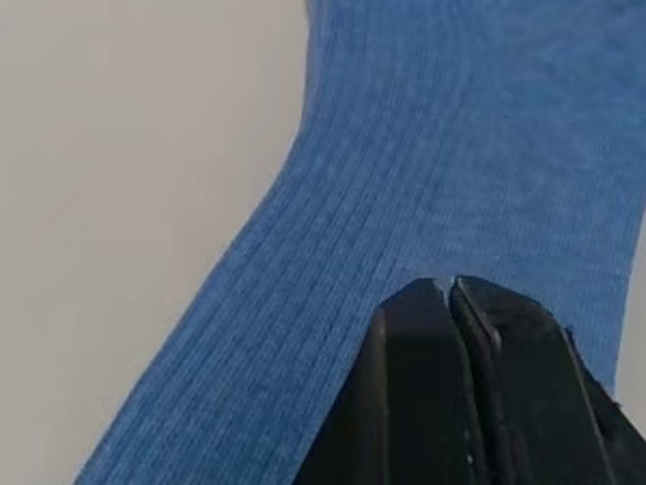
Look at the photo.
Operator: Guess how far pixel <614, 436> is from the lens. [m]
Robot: 0.067m
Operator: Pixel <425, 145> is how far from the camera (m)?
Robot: 0.165m
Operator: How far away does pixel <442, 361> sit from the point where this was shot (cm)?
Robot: 7.1cm
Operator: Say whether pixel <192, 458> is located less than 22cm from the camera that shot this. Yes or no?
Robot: yes
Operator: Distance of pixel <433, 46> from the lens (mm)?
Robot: 186mm
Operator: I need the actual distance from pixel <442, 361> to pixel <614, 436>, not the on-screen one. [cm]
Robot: 1.5cm
